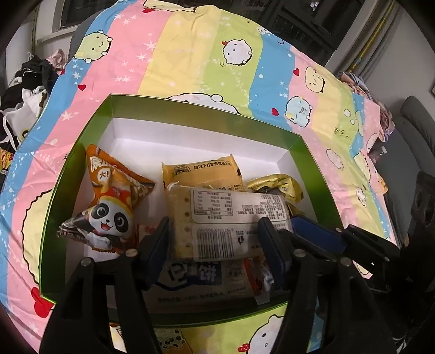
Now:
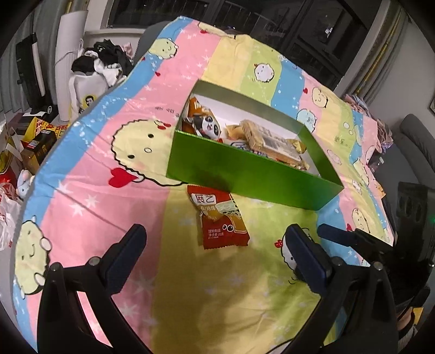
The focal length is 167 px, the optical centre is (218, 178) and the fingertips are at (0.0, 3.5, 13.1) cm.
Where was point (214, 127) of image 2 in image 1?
[115, 221]
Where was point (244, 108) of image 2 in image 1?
[197, 125]
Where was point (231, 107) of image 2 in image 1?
[175, 127]
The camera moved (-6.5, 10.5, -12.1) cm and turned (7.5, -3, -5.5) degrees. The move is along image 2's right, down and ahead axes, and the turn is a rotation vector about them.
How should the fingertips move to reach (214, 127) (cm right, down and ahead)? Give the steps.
In image 1: (115, 221)
Lens distortion: noticeable, but triangulation still works here
With the camera's turn undone = (115, 221) rotated by (-7.5, 3, 5.5) degrees = (118, 233)
Disparity in y = 233 - 127 = 106 px
Pixels from centre = 233 - 178 = 55 px
Depth = (focal length * move down - pixels from centre * move ahead) / disparity = (167 * 10.5 - 55 * (-12.1)) / 106 = (1753.5 - (-665.5)) / 106 = 2419 / 106 = 22.8 cm
Right of the camera = (x - centre x) * depth / focal length = (214 - 218) * 22.8 / 167 = -0.5 cm
Down from the camera = (y - centre y) * depth / focal length = (127 - 178) * 22.8 / 167 = -7.0 cm
Offset = (right, down, depth) - fingertips = (-0.5, -7.0, 22.8) - (0.0, 3.5, 13.1) = (-0.5, -10.5, 9.7) cm
If I closed now, would that point be between the fingertips? no
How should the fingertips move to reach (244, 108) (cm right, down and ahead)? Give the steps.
In image 1: (197, 125)
Lens distortion: too large to triangulate
Depth ~ 32.3 cm
Right of the camera ~ 5.4 cm
Down from the camera ~ -14.4 cm
Offset = (right, down, depth) - fingertips = (5.4, -14.4, 32.3) - (0.0, 3.5, 13.1) = (5.4, -17.9, 19.2) cm
If I closed now, would that point be between the fingertips? no
